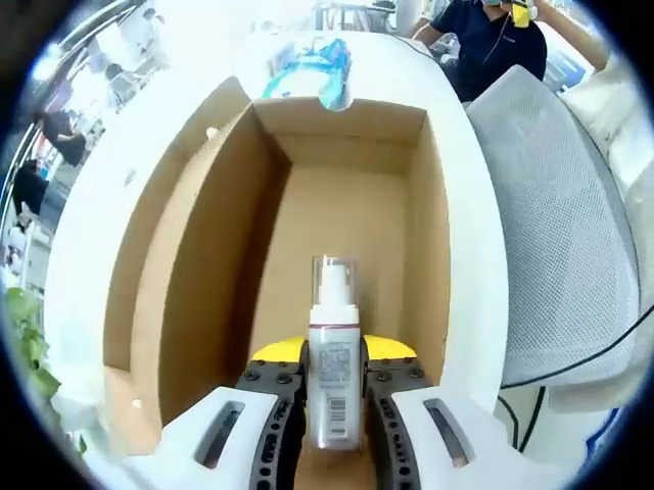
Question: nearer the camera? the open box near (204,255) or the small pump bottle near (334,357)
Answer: The small pump bottle is nearer.

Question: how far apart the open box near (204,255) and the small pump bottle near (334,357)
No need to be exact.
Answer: Roughly 4 inches.

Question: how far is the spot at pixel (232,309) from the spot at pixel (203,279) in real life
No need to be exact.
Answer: Approximately 2 inches.

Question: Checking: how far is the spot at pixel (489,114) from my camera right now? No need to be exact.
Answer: Roughly 10 inches.

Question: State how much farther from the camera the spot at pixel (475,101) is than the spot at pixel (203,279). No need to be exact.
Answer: Just about 5 inches.

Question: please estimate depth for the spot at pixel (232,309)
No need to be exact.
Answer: It's roughly 7 inches from the lens.

